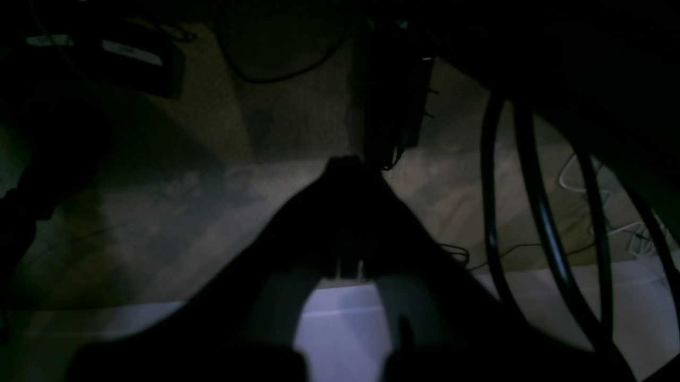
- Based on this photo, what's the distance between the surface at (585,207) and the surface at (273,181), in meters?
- about 1.013 m
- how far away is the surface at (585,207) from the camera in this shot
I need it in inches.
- about 37.6 in
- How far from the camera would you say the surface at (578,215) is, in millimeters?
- about 979 mm
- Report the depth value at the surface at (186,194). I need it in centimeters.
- about 77.5 cm
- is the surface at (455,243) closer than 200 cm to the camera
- yes
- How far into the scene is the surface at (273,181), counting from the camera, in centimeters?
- about 75.7 cm
